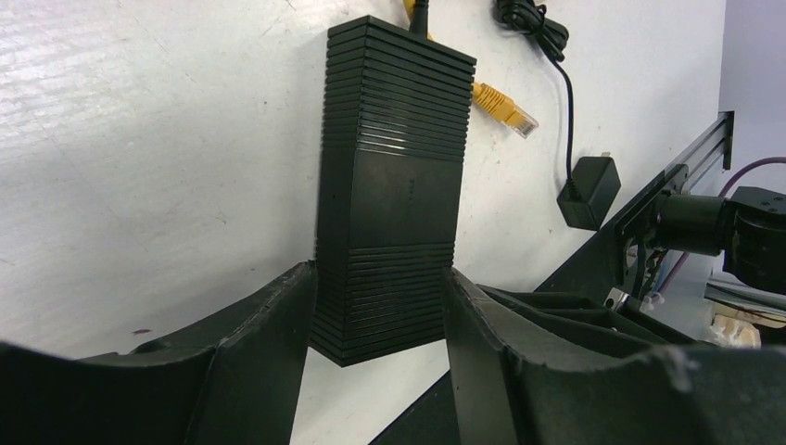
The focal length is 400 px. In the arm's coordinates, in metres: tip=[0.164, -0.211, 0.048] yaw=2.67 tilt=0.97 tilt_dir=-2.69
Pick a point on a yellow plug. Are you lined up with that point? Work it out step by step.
Yellow plug: pixel (492, 101)
Going straight down, the gripper lands at: (350, 263)
Offset right in the image ≈ 0.107 m
Offset up in the image ≈ 0.075 m
Image right, in the arm's axes = (cos(yaw), sin(yaw)) = (cos(2.67), sin(2.67)) = (-0.891, 0.454)
Image up, in the arm's axes = (-sin(yaw), cos(yaw)) = (-0.454, -0.891)
Move = offset right · image right + offset up · image up = 0.107 · (-0.891, 0.454) + 0.075 · (-0.454, -0.891) = (-0.129, -0.018) m
Goal = tip + move = (0.164, -0.211) + (-0.129, -0.018) = (0.035, -0.229) m
Length of the move = √((-0.129)² + (-0.018)²) = 0.130 m
Lined up (within 0.02 m)? 0.130 ≥ 0.02, so no
